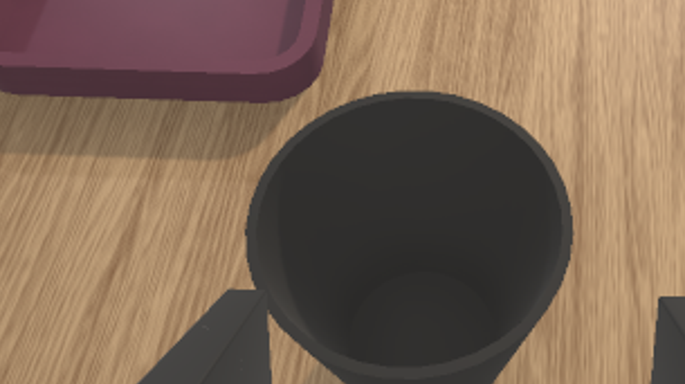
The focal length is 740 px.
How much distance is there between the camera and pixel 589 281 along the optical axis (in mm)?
295

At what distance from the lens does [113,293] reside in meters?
0.322

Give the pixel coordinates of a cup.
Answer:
(409,245)

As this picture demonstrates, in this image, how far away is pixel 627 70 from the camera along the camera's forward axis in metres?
0.348

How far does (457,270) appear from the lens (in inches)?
11.60

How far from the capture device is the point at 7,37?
15.77 inches

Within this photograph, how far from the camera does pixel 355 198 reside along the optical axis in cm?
25.8

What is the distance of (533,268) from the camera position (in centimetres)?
23.0
